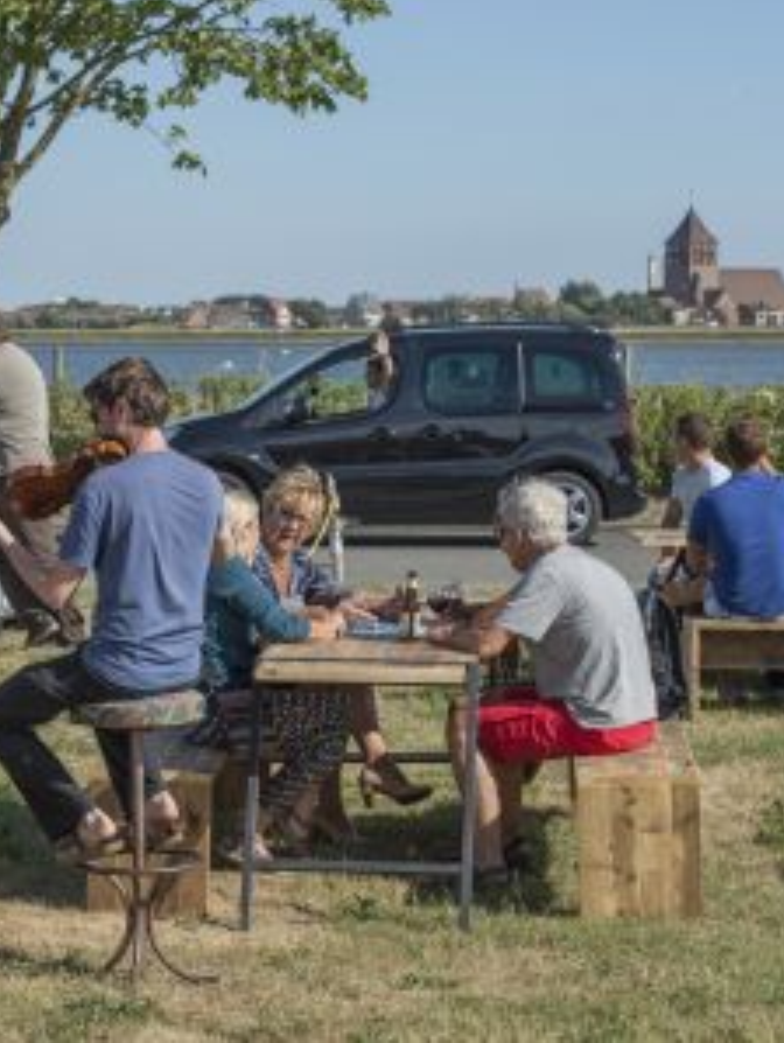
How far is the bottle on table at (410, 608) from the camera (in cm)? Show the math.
Edge pixels: (410, 570), (412, 639)
Physical span ≈ 24.6 cm
Span in pixels = √((412 - 410)² + (639 - 570)²) = 69 px
Focal length ≈ 2730 px
Distance from the camera = focal length × physical span / span in pixels = 2730 × 24.6 / 69 = 973.3 cm
